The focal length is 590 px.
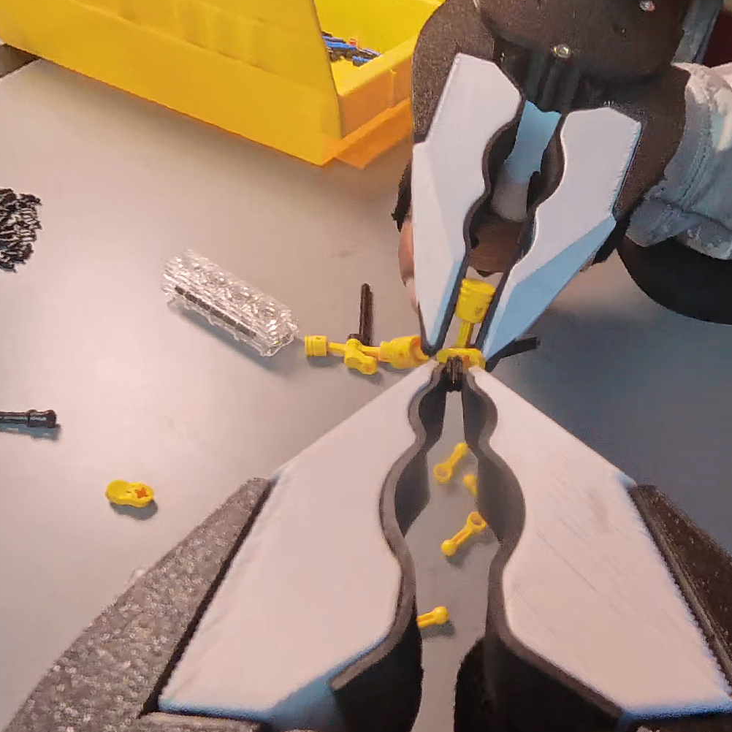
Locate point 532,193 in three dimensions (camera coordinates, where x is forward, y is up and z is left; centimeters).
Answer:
(23.1, 6.6, -6.7)

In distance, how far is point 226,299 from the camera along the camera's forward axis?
29.0cm

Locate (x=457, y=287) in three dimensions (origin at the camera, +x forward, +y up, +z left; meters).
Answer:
(0.166, 0.021, -0.027)

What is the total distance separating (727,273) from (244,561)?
13.67 inches

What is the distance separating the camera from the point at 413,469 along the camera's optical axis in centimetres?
10.1

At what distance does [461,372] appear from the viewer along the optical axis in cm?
14.3

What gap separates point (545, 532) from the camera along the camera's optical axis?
8.2cm

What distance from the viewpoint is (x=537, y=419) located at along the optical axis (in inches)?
4.27

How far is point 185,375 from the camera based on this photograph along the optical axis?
279 millimetres

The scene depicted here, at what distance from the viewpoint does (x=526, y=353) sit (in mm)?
297

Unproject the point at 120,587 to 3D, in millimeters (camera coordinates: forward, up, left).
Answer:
(208, -77, 80)

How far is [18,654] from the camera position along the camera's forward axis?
19.2 centimetres

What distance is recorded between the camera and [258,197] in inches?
15.13
